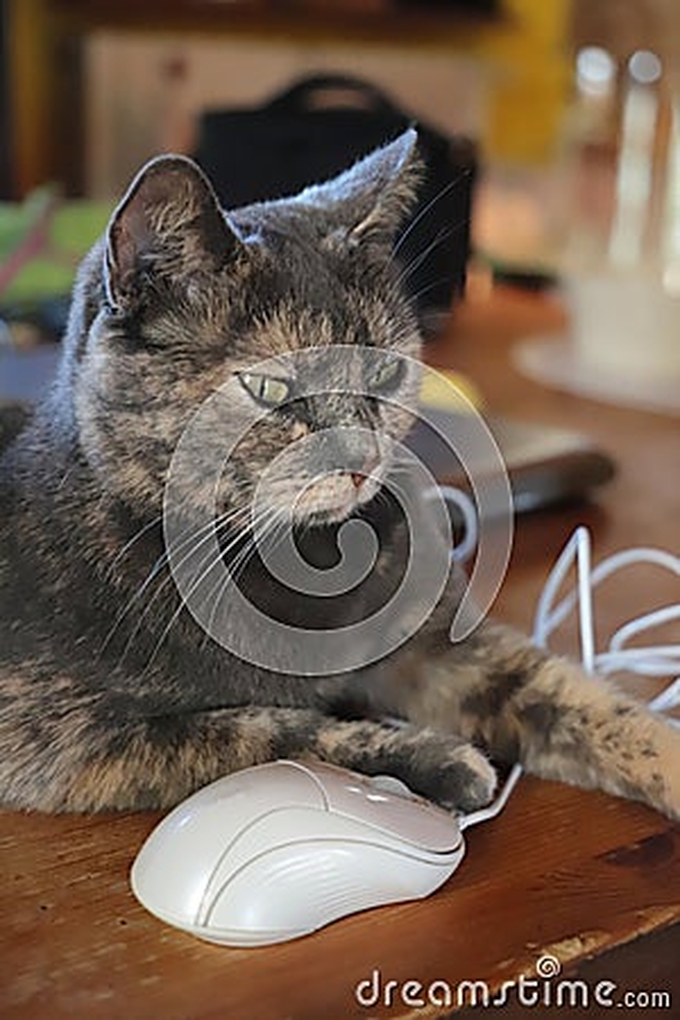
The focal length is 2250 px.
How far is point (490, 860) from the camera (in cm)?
85.8
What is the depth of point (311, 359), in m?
0.863
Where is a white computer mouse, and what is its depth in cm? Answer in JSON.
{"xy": [291, 853], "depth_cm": 79.3}
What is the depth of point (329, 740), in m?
0.886
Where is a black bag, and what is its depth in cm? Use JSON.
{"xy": [329, 150], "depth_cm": 148.3}
